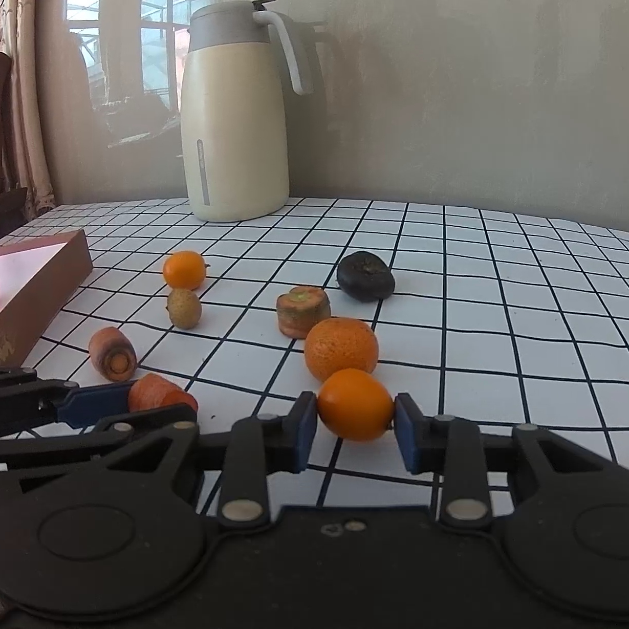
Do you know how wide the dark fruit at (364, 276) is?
1.5 in
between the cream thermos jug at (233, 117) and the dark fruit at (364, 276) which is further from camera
The cream thermos jug
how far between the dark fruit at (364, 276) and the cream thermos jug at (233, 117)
10.3 in
